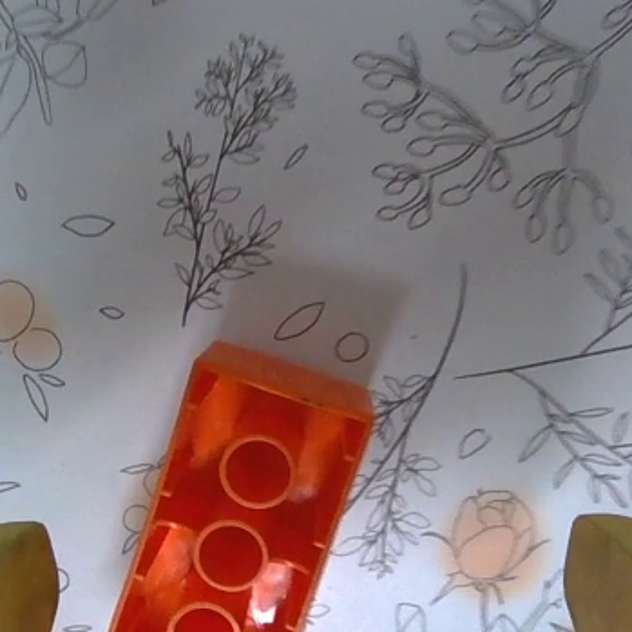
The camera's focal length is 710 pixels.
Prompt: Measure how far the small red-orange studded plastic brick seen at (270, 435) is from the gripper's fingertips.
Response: approx. 3cm

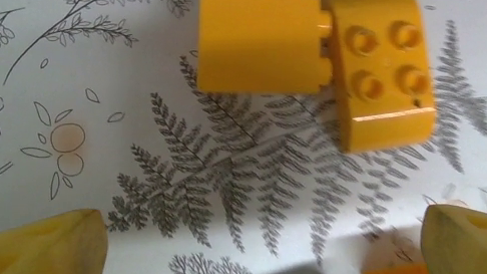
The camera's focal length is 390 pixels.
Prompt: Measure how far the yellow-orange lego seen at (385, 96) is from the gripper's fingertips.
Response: approx. 7cm

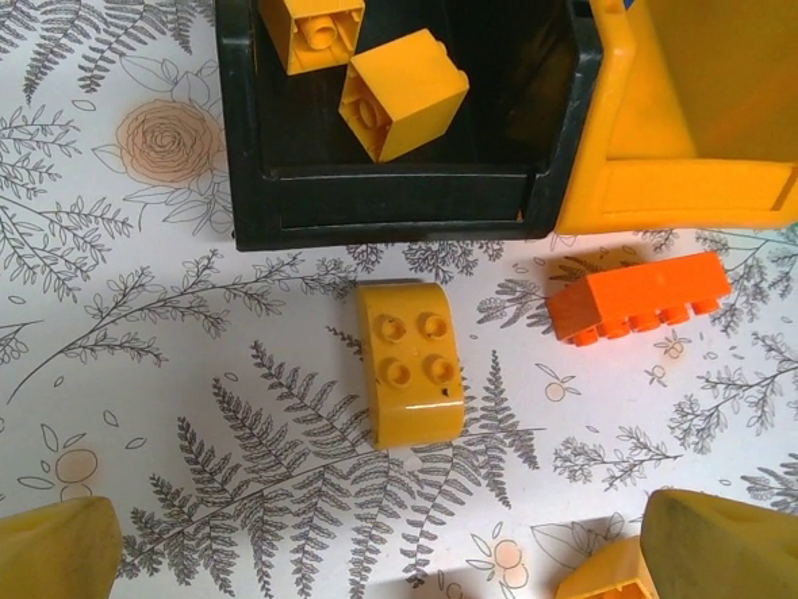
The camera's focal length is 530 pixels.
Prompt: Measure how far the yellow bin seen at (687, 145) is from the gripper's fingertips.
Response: approx. 27cm

